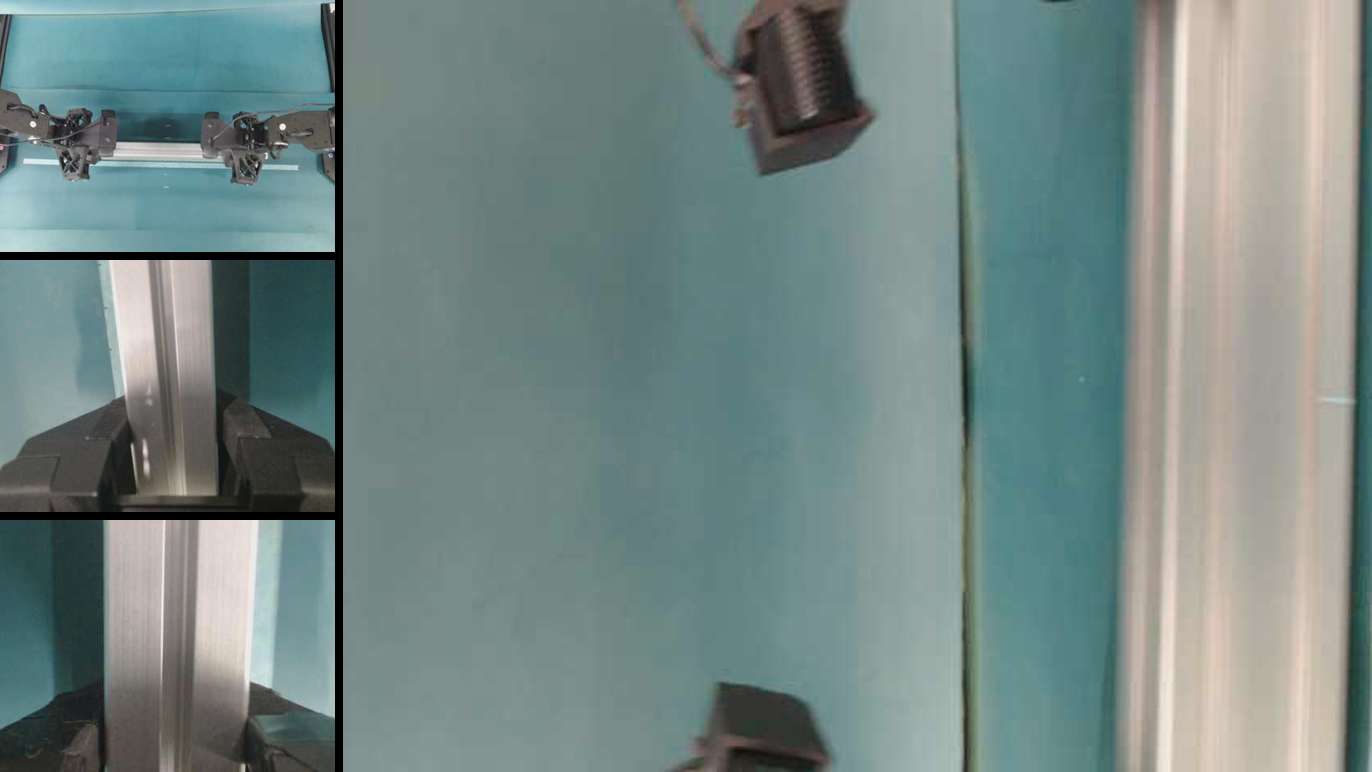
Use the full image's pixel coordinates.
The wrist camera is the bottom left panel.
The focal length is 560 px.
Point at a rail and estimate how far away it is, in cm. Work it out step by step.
Position in the image: (177, 630)
Endpoints: (105, 652), (250, 652)
Apparent size = 250 − 105 = 145 px
True size ≈ 2.8 cm
Depth = focal length × true size / apparent size = 560 × 2.8 / 145 = 10.8 cm
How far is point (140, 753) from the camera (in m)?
0.11
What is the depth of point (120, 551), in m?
0.10
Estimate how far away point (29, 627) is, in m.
0.15
